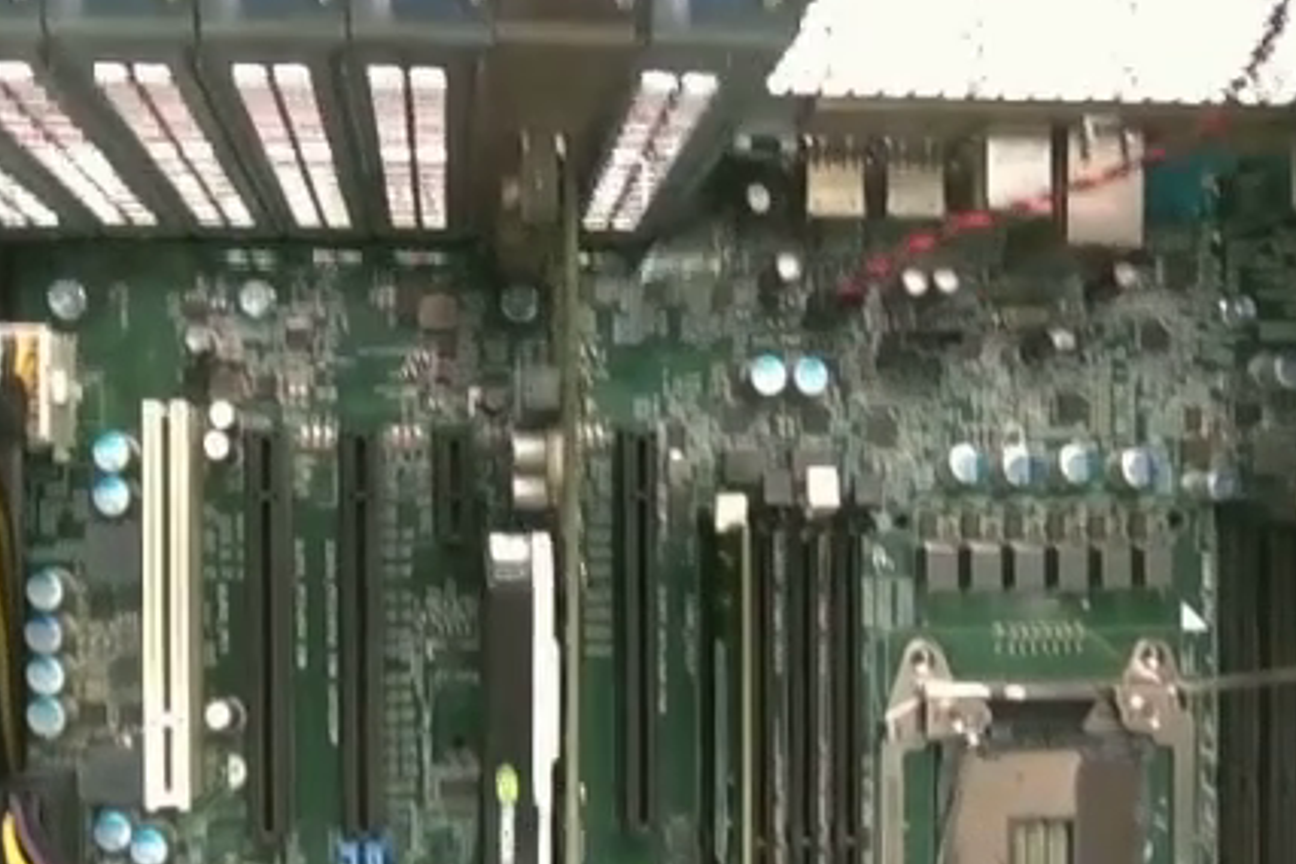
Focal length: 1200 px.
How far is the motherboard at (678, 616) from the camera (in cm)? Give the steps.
Physical span ≈ 27.2 cm
Opposite edges: (24, 635), (1214, 602)
Apparent span = √((1214 − 24)² + (635 − 602)²) = 1190 px
Depth = focal length × physical span / apparent span = 1200 × 27.2 / 1190 = 27.4 cm
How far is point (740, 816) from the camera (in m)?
0.271
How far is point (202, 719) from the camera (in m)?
0.263
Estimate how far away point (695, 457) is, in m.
0.274
